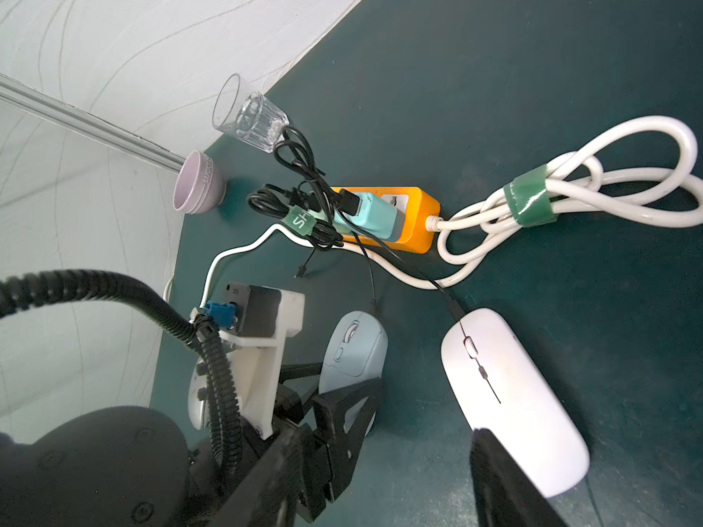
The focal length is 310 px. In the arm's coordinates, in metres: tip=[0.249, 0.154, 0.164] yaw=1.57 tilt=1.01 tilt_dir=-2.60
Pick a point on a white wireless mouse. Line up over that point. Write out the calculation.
White wireless mouse: at (508, 401)
Where the gripper would land: (521, 422)
Gap right in the picture ~ -0.007 m
Gap up in the picture ~ 0.011 m
Picture right, in the arm's axes = (cos(yaw), sin(yaw)) = (cos(1.57), sin(1.57)) = (0.001, 1.000)
Picture up, in the arm's axes = (-sin(yaw), cos(yaw)) = (-1.000, 0.001)
Move = gap right * picture right + gap up * picture up = -0.007 * (0.001, 1.000) + 0.011 * (-1.000, 0.001) = (-0.011, -0.007) m
Goal = tip + move = (0.249, 0.154) + (-0.011, -0.007) = (0.238, 0.147) m
Distance to move = sqrt((-0.011)**2 + (-0.007)**2) = 0.013 m
Lined up before the move (within 0.02 m)? 0.013 < 0.02, so yes
